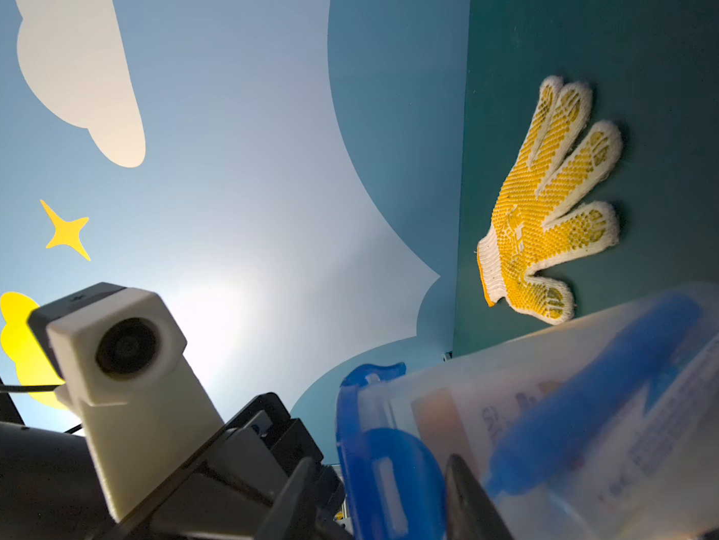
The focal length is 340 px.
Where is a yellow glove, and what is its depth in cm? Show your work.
Position in the image: (543, 212)
Edges: (520, 313), (593, 126)
Apparent size = sqrt((593 - 520)^2 + (313 - 126)^2) = 201 px
Real size: about 15.5 cm
Distance from the camera = focal length * real size / apparent size = 340 * 15.5 / 201 = 26.2 cm
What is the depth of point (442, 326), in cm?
66.3
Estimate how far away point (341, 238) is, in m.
0.600
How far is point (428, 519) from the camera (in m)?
0.089
